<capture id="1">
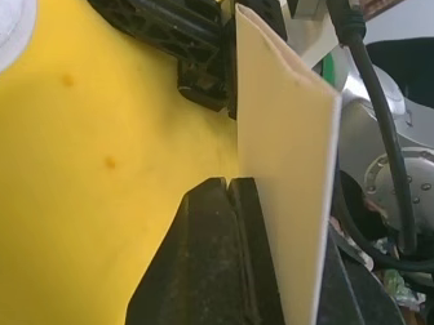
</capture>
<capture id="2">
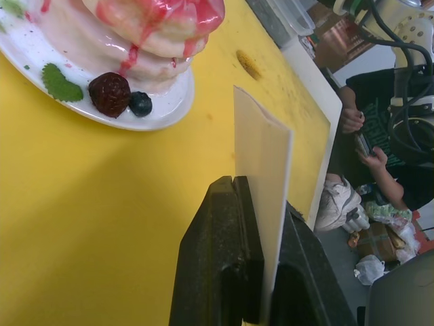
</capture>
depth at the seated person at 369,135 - 0.995 m
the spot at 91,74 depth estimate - 0.119 m
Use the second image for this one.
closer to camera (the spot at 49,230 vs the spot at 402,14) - The spot at 49,230
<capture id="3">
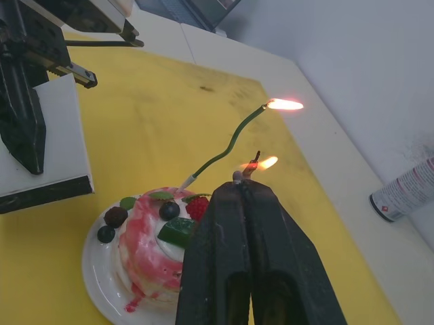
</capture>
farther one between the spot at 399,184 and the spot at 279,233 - The spot at 399,184
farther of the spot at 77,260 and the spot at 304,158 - The spot at 304,158
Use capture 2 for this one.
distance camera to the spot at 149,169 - 0.146 m
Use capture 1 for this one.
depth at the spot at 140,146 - 0.212 m
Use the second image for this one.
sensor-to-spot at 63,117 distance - 0.125 m
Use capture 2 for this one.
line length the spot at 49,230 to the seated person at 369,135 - 1.101 m
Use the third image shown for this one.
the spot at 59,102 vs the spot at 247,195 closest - The spot at 247,195
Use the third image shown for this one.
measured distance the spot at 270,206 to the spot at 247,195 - 0.009 m
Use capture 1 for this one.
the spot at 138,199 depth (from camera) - 0.196 m
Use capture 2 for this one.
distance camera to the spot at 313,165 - 0.323 m
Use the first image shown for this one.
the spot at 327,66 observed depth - 0.261 m
